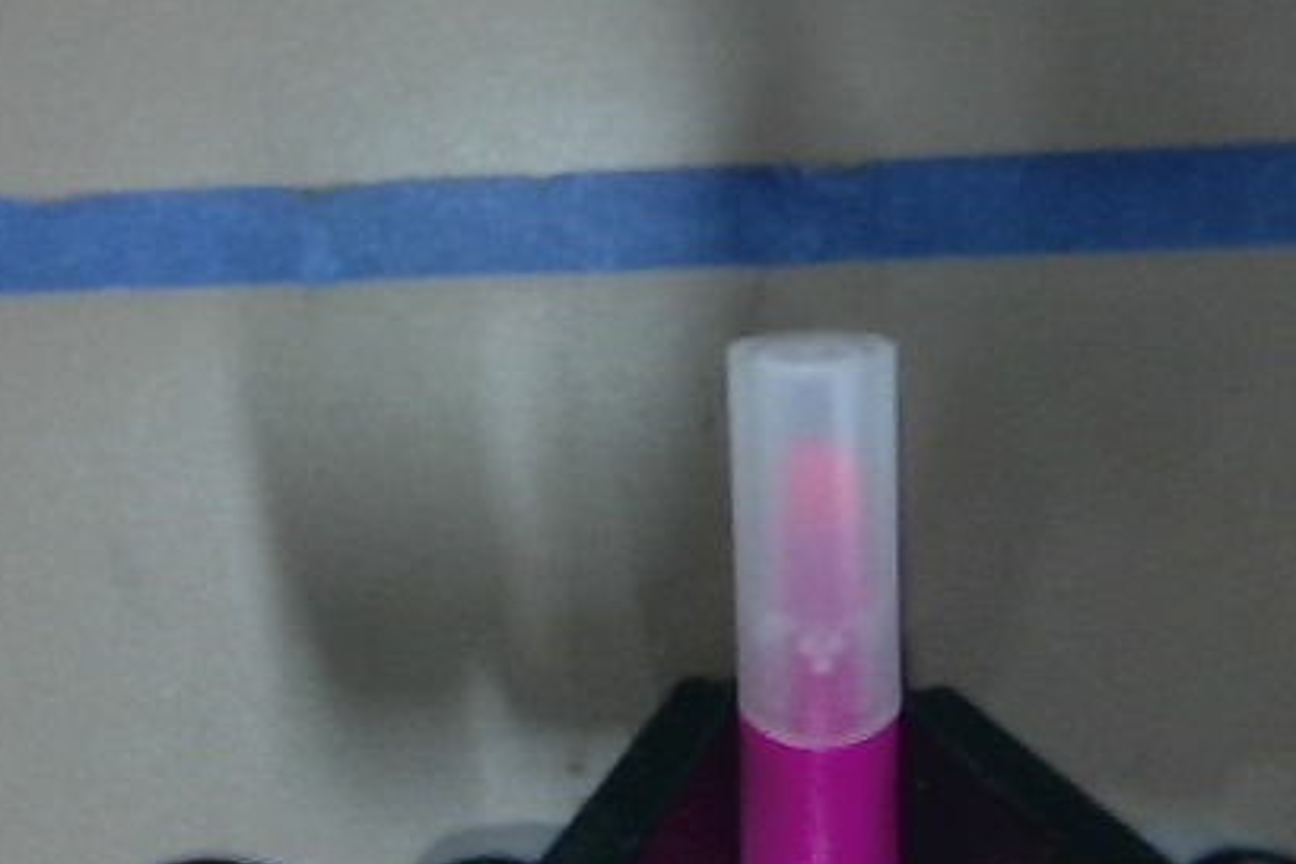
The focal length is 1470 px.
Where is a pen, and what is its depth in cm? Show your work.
Location: (811, 395)
Opposite edges: (737, 659), (895, 656)
Size in pixels = √((895 − 737)² + (659 − 656)²) = 158 px
Physical size ≈ 1.5 cm
Depth = focal length × physical size ÷ size in pixels = 1470 × 1.5 ÷ 158 = 14.0 cm
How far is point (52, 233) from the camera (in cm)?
15.0
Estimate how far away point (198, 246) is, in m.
0.15
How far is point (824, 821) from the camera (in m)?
0.13
